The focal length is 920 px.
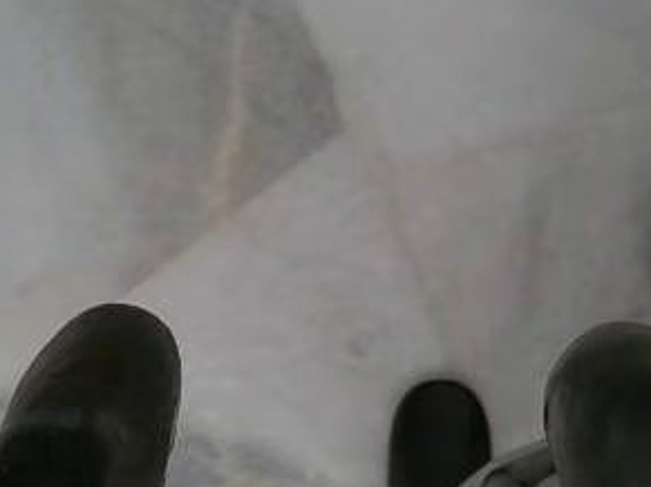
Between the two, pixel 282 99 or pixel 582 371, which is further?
pixel 282 99

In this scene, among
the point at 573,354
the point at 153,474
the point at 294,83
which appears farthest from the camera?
the point at 294,83

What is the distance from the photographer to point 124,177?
26.81 inches

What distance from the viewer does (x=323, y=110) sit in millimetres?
677

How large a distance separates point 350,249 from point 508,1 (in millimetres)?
214

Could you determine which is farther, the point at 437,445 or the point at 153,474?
the point at 437,445

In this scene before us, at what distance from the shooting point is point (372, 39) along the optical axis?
2.238 feet

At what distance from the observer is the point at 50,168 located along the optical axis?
68.7cm

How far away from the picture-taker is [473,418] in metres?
0.629

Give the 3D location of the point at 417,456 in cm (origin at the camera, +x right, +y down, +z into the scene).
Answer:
(6.2, 14.8, 61.8)

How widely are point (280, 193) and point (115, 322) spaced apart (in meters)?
0.576

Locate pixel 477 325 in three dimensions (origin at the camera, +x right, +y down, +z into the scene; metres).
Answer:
(0.108, 0.060, 0.651)

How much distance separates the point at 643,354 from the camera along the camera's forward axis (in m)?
0.095

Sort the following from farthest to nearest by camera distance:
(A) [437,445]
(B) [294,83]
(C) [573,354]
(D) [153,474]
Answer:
(B) [294,83] → (A) [437,445] → (C) [573,354] → (D) [153,474]

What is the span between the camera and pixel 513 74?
67.4 centimetres

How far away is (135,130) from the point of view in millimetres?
685

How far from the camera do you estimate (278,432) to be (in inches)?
25.57

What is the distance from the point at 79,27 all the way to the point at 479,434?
422 mm

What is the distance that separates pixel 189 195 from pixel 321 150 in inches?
4.03

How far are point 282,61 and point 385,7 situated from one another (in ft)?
0.277

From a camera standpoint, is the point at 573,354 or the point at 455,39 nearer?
the point at 573,354

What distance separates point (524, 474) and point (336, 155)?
0.377 metres

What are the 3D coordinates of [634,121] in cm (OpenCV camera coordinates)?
(21.9, -8.5, 66.5)
